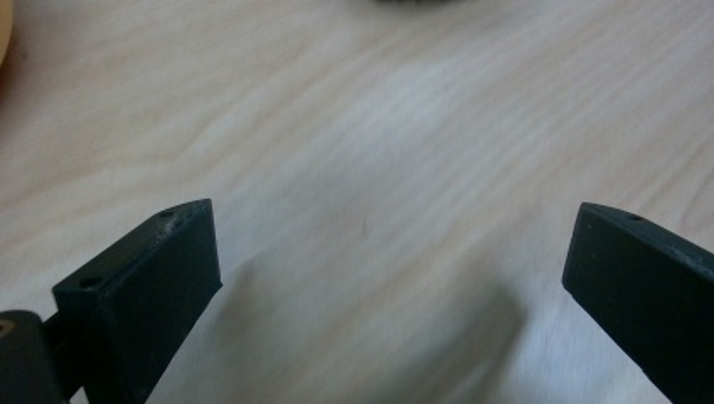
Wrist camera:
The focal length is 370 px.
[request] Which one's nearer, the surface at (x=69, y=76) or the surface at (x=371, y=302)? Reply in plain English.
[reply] The surface at (x=371, y=302), it seems.
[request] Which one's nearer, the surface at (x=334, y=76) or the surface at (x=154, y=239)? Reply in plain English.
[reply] The surface at (x=154, y=239), it seems.
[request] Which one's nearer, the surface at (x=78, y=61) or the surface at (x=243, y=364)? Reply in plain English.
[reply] The surface at (x=243, y=364), it seems.
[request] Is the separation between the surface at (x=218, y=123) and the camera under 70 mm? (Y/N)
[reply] N
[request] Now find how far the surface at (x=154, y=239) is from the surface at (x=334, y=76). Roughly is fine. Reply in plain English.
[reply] My estimate is 94 mm.
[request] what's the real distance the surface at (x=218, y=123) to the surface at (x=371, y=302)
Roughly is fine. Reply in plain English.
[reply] About 80 mm, straight-line.
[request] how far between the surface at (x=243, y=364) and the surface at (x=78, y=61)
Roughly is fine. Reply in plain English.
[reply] Roughly 127 mm in a straight line.
